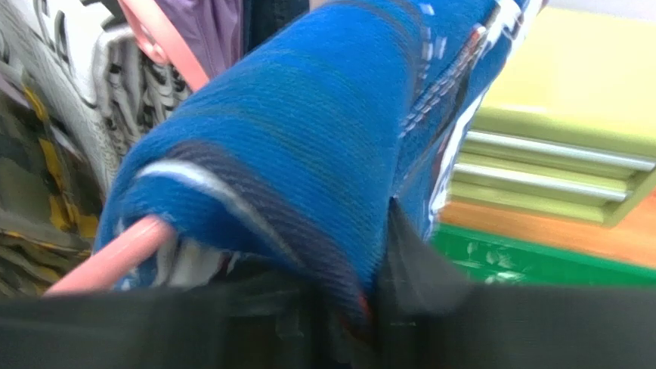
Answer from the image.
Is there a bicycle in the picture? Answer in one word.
No

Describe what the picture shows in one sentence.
A blue striped cloth hangs over a pink bar close to the camera, with more fabrics on the left and a yellow-green ridged object and a green surface on the right.

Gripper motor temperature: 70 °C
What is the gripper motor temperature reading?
The gripper motor temperature is 70 °C.

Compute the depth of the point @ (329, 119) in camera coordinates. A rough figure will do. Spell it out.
Nine centimetres

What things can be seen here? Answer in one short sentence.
A blue striped cloth, a pink bar, other fabrics, a yellow-green object with ridges and a green surface.

